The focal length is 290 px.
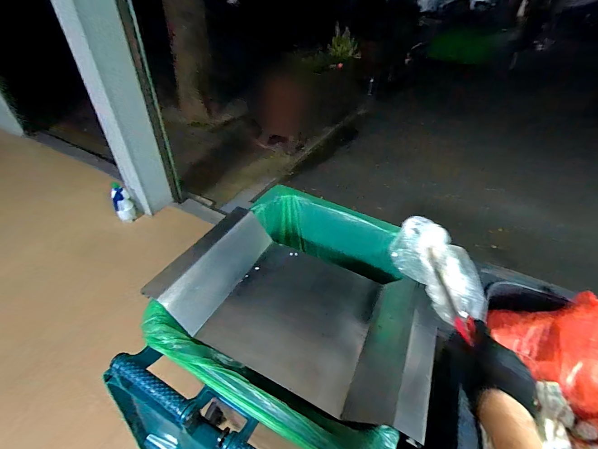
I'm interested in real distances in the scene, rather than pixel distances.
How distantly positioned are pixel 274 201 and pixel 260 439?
32.83 inches

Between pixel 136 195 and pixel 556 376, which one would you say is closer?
pixel 556 376

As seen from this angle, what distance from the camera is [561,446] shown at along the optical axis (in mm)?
487

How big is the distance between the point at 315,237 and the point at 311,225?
0.049 metres

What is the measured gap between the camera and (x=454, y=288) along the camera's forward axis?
50.2 cm

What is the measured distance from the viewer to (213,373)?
52.2cm

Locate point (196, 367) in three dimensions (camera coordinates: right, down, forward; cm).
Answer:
(-18.9, 26.3, 52.8)

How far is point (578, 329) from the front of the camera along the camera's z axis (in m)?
0.588

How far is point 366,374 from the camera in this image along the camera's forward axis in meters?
0.611

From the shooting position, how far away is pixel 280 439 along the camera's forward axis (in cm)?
101.7

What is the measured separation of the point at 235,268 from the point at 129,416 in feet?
1.572

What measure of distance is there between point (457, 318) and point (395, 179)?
202.8 cm

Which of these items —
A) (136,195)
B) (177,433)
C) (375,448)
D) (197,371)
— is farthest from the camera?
(136,195)

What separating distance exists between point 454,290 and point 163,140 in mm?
2164

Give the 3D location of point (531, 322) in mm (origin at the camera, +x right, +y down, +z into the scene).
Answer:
(513, 217, 634)

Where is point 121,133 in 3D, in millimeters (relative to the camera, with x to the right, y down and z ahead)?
(-1297, -663, 2097)

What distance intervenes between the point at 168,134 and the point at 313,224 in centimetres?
159.9

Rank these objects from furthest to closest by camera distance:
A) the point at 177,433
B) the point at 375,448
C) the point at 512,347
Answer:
the point at 177,433 → the point at 512,347 → the point at 375,448

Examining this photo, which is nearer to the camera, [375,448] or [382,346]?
[375,448]

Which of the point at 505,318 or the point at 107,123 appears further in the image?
the point at 107,123

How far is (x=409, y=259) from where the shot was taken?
0.614m

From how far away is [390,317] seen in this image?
0.718m

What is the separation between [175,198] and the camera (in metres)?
2.632
